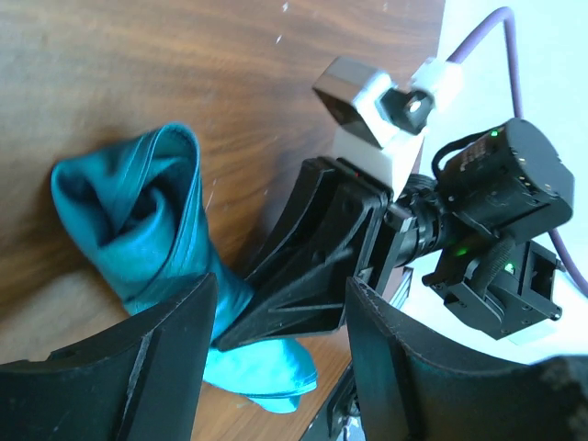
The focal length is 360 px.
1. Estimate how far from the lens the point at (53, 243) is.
That's 0.136 m.
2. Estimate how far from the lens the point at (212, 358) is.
That's 0.206 m.
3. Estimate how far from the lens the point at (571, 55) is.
That's 0.524 m.
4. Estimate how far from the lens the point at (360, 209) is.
That's 0.191 m.
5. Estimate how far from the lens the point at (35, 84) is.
That's 0.119 m.
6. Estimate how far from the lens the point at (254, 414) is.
That's 0.315 m.
